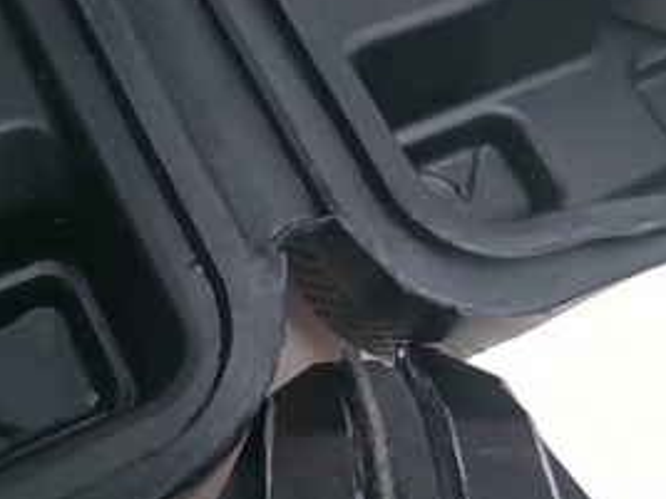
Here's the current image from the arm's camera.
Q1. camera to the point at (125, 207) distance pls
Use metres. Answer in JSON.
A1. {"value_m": 0.087}

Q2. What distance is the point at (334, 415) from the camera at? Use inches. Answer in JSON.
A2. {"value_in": 3.1}

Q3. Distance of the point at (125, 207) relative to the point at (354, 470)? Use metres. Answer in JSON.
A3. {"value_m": 0.033}

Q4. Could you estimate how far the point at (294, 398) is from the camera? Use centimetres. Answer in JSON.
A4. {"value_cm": 8.3}

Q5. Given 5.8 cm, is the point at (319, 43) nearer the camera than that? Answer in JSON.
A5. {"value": false}

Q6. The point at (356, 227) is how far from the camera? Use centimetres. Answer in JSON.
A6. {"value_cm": 8.8}

